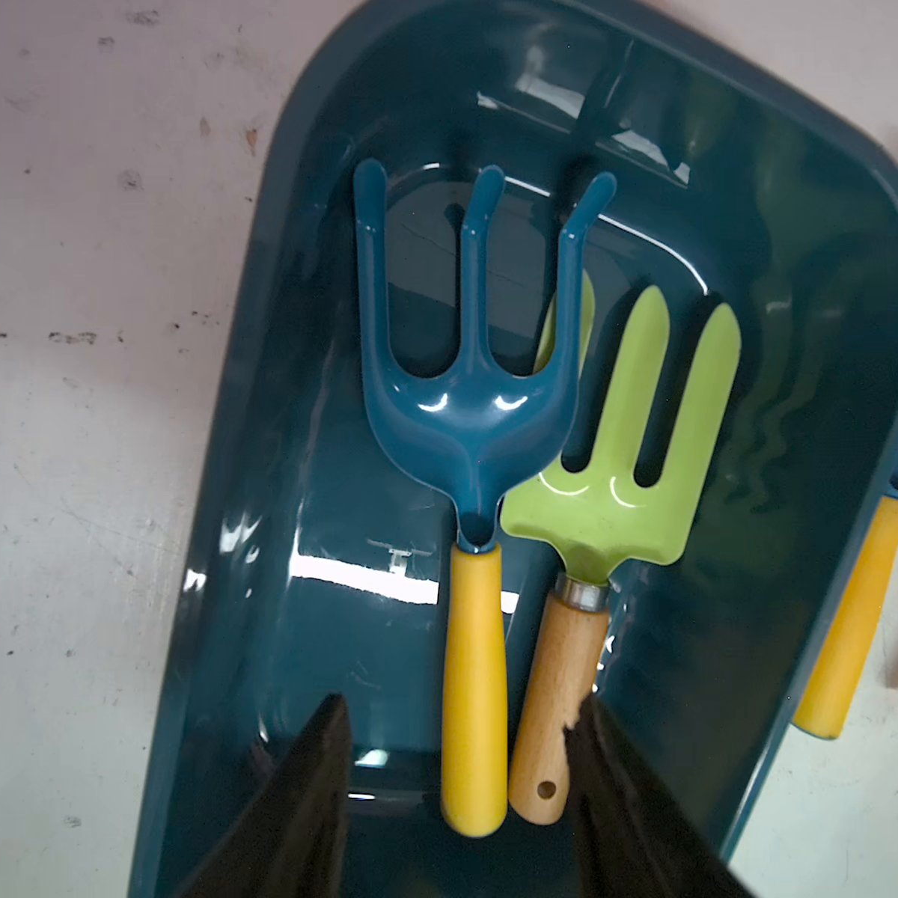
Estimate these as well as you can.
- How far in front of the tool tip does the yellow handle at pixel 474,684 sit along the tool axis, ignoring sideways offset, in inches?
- 2.3 inches
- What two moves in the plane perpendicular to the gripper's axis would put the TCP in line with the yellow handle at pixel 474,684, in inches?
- right: 0.2 inches, down: 2.4 inches
